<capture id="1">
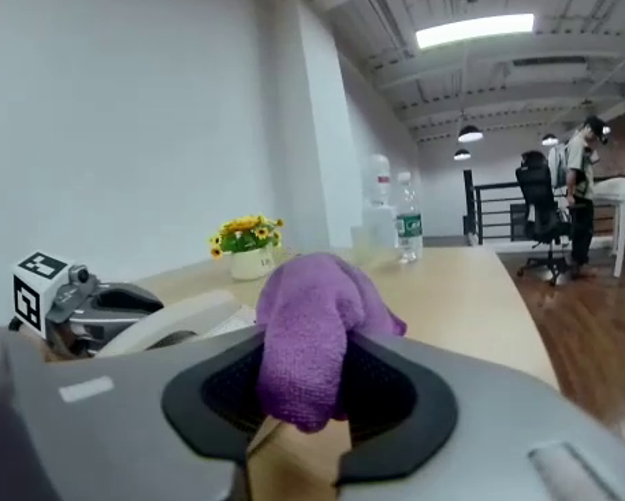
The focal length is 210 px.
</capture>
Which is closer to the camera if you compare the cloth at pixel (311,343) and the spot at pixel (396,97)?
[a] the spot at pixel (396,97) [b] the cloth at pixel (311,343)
b
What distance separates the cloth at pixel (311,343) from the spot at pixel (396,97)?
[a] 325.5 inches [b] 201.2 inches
b
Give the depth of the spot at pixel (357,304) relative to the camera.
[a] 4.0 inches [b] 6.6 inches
a
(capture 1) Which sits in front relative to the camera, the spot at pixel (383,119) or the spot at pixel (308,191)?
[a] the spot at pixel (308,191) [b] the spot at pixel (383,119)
a
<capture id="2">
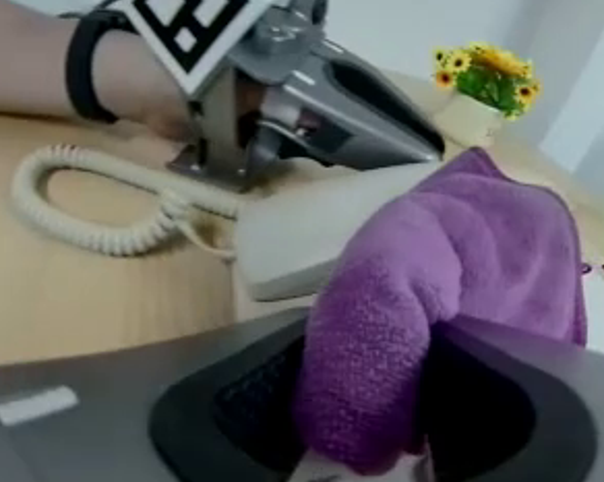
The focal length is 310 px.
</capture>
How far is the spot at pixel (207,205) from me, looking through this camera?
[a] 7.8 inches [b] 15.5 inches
a
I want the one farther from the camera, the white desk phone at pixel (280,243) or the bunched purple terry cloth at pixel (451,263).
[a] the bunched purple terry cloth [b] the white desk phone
b
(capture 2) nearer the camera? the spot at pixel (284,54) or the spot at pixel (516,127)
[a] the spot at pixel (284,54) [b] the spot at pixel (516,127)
a
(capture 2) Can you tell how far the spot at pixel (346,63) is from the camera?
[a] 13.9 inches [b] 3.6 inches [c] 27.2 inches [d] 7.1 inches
d
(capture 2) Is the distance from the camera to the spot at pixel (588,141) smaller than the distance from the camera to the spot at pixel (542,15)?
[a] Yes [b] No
b
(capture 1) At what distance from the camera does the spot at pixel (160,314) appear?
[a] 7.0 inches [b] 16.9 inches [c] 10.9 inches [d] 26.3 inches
a
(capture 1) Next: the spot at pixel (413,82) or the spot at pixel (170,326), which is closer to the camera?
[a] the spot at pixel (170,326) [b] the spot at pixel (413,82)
a
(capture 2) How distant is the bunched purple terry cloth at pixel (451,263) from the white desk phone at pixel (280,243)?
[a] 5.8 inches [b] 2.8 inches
b
